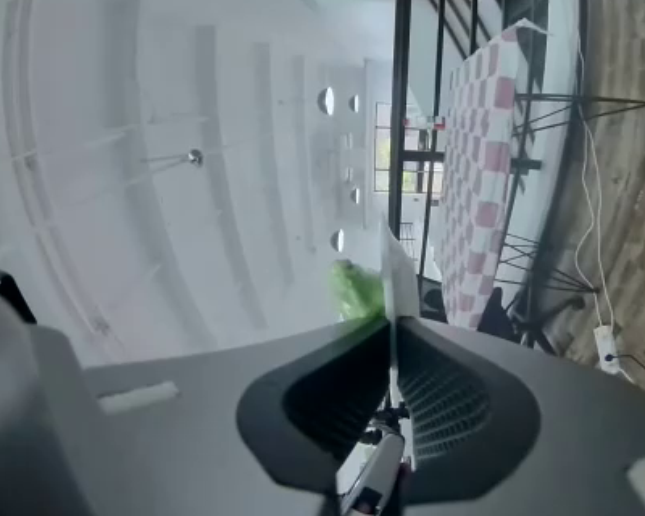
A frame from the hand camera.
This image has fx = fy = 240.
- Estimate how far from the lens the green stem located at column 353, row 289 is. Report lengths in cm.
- 11.5cm
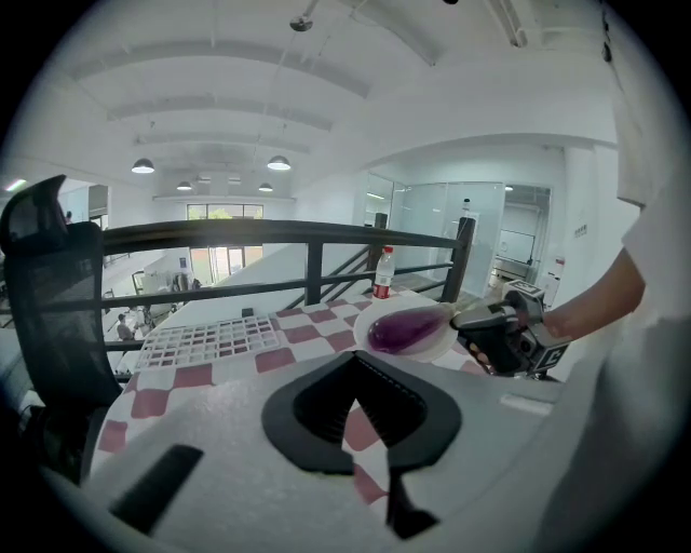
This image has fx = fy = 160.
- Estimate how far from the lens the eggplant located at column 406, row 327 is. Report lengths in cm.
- 19.7cm
